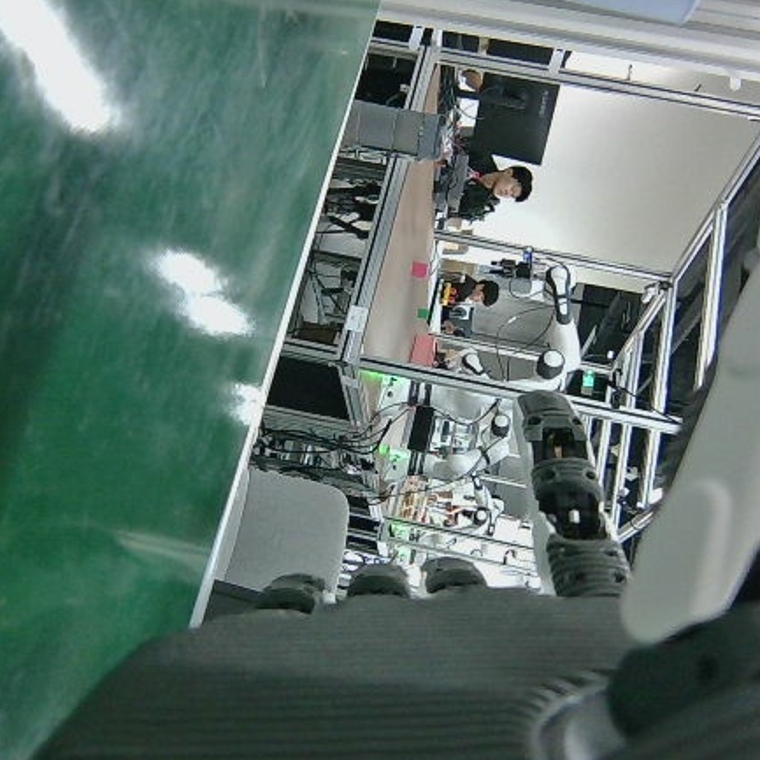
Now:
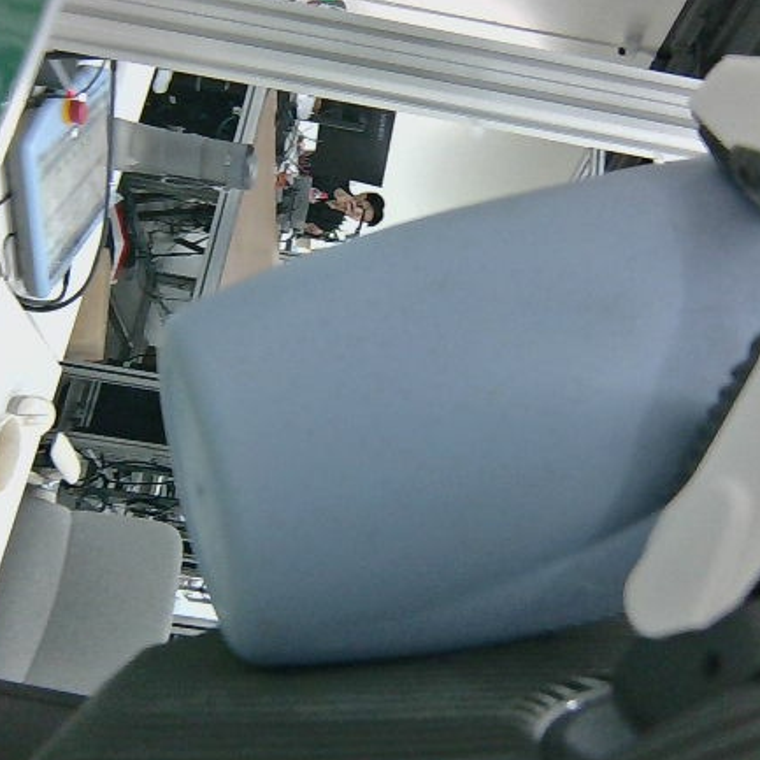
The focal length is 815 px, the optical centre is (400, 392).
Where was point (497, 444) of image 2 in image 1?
out of view
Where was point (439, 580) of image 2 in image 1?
out of view
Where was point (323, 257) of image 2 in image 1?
moved
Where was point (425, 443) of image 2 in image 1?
out of view
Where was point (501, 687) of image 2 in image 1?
on the gripper
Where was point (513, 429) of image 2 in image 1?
out of view
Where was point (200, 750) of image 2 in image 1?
on the gripper
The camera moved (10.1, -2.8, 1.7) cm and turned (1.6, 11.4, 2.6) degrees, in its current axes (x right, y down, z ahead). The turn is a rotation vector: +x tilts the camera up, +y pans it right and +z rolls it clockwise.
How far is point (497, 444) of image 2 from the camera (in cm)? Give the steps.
In image 1: out of view, so can't triangulate
Depth by eye ≈ 10.5 cm
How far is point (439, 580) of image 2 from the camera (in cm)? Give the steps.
In image 1: out of view, so can't triangulate
Depth by eye ≈ 10.6 cm
